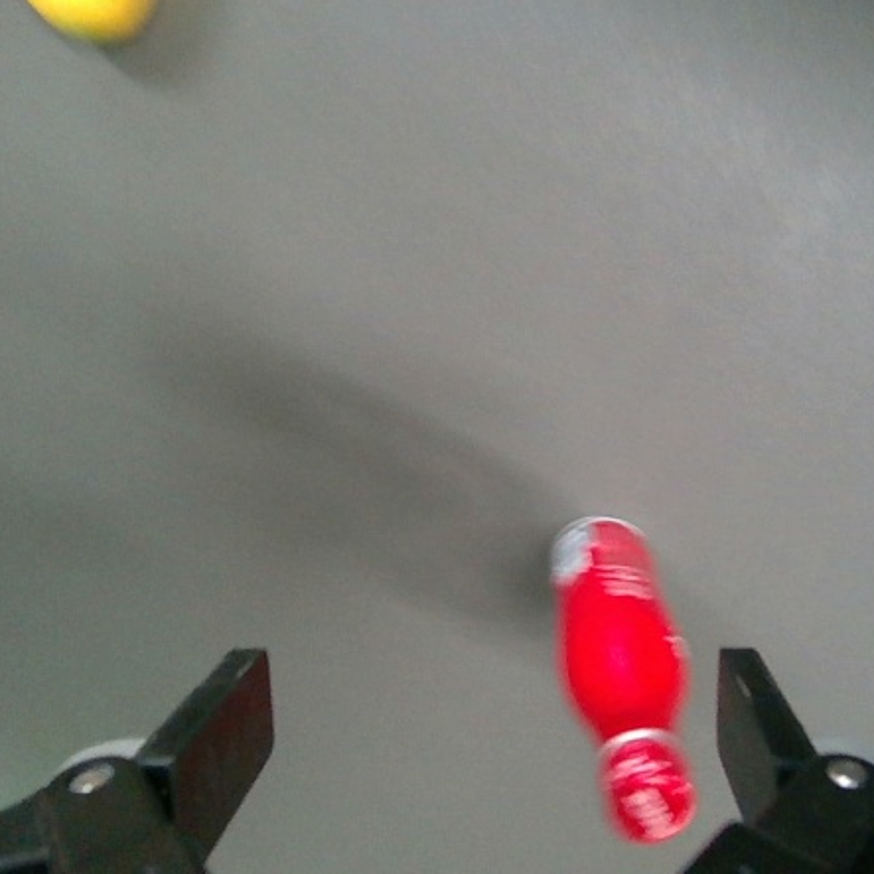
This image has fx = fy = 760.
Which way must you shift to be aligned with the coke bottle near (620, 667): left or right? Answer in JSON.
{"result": "right"}
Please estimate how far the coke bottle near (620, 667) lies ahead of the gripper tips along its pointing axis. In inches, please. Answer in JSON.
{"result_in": 4.7}
